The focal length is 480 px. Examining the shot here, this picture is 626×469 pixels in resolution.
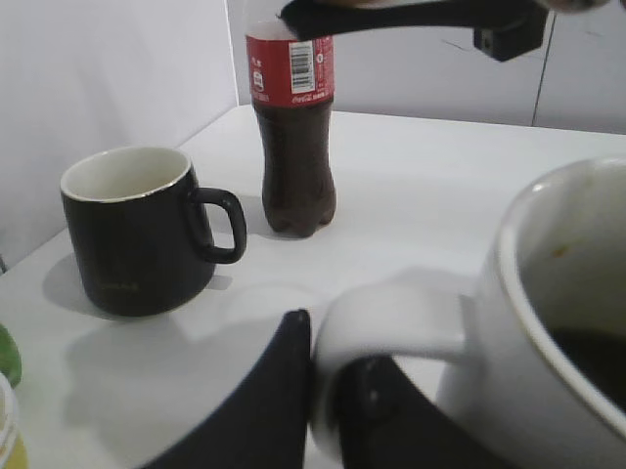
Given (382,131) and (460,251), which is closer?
(460,251)

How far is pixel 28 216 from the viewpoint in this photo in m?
0.39

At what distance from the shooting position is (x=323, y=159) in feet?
1.24

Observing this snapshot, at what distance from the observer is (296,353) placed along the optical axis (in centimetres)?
9.4

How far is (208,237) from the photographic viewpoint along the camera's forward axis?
342 mm

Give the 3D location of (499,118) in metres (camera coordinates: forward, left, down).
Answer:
(0.630, -0.242, -0.129)

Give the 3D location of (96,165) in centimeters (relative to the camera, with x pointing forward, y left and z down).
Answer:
(33.1, 14.8, -3.6)

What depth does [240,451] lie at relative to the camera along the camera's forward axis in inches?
2.51

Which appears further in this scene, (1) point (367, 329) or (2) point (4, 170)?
(2) point (4, 170)

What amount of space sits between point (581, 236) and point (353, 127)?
50.0cm

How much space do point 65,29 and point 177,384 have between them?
0.30m

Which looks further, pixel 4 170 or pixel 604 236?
pixel 4 170

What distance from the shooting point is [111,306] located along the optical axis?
0.32m

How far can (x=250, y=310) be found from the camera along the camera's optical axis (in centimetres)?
32.5

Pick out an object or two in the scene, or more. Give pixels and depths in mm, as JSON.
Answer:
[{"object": "cola bottle", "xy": [294, 137], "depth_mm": 354}, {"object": "dark grey mug", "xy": [138, 230], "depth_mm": 292}]

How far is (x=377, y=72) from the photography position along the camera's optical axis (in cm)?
64.6

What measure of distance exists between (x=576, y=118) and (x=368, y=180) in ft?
1.01

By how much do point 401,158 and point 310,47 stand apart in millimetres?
230
